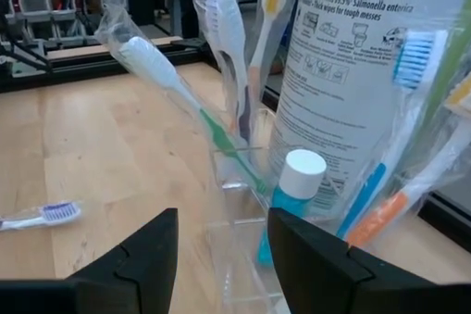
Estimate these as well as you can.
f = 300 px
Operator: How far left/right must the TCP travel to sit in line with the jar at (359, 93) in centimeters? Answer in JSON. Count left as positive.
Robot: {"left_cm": -9.0}
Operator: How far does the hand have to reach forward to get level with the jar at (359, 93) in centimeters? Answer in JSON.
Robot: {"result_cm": 8.9}
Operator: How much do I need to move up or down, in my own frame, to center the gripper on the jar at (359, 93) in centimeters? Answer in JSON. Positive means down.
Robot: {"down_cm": -3.5}
